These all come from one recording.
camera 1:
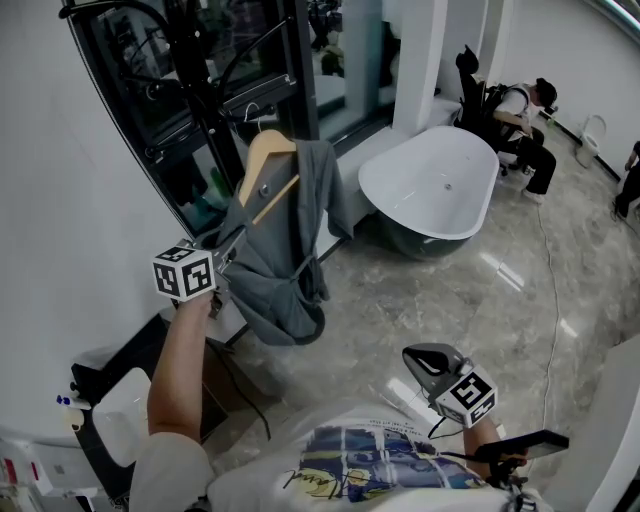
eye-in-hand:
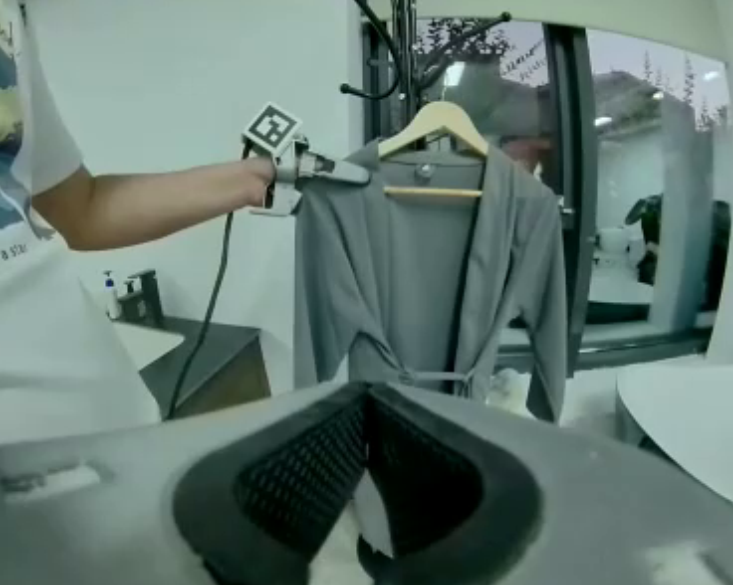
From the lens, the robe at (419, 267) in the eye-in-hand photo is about 51.5 centimeters away.
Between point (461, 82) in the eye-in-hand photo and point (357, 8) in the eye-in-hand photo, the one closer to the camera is point (357, 8) in the eye-in-hand photo.
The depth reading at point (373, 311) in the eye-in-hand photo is 50.4 centimeters.
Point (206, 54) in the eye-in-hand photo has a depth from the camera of 62.8 centimeters.
